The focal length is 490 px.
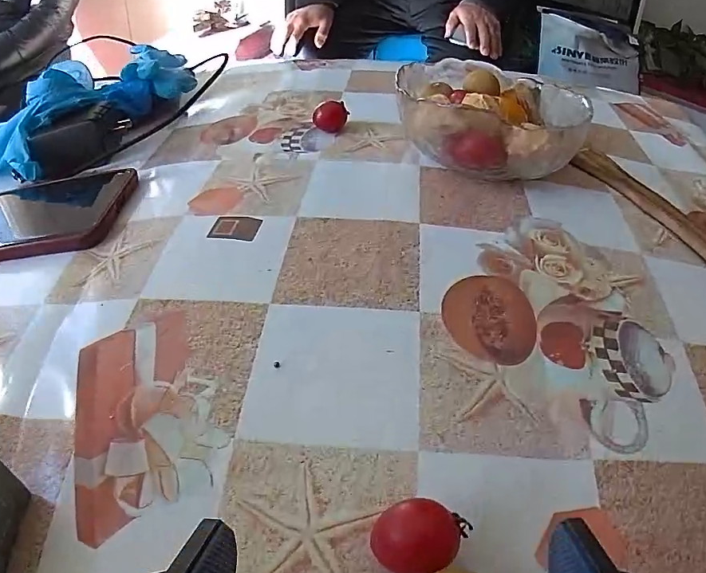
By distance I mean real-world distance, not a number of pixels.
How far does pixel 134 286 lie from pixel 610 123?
1.317 feet

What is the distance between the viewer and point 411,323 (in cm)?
19.7

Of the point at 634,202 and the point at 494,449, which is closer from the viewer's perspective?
the point at 494,449

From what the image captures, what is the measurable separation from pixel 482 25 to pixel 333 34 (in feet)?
1.09

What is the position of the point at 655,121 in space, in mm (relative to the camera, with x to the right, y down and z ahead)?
(287, -181, 401)

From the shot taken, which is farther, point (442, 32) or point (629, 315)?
point (442, 32)

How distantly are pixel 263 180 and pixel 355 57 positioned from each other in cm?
90.2

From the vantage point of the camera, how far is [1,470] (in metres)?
0.13

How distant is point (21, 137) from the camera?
0.30 m

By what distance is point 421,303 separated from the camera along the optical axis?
207mm

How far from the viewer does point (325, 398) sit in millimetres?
171

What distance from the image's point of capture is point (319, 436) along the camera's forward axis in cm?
15.9

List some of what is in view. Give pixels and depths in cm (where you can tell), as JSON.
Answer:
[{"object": "glass bowl", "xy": [495, 122]}, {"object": "red tomato", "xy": [416, 538], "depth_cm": 11.5}]

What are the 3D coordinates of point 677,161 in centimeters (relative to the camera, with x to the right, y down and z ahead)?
(26.4, -12.2, 34.0)

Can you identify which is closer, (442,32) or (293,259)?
(293,259)

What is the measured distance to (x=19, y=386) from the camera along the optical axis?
178 mm

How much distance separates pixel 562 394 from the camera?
0.564 feet

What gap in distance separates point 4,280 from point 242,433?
192mm
